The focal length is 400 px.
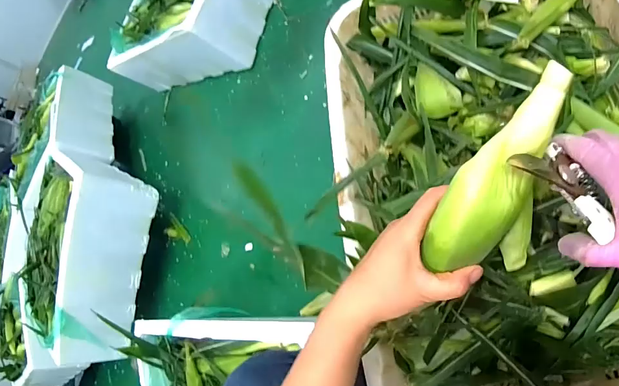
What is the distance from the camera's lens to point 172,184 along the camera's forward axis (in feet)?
4.856

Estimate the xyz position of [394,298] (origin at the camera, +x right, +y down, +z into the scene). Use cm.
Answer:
(7.1, 9.0, 32.2)

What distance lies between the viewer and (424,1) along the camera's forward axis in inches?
22.68

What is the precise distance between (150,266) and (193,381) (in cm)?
64.8

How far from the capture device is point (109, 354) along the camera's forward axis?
1139 mm

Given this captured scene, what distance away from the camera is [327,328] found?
342mm

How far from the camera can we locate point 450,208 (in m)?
0.296

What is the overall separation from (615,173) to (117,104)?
2237mm

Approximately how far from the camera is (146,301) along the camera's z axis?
149.7 cm

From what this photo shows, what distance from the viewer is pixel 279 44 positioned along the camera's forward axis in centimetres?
126.8

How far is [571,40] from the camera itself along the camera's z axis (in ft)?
1.570

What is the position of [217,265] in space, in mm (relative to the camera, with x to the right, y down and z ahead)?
(-298, 220, 1232)

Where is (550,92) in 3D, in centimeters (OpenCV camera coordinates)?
(16.1, -7.4, 23.1)

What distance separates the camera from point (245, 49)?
1286 mm

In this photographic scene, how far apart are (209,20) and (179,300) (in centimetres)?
93.7

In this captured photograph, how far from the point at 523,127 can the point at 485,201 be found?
0.063 meters
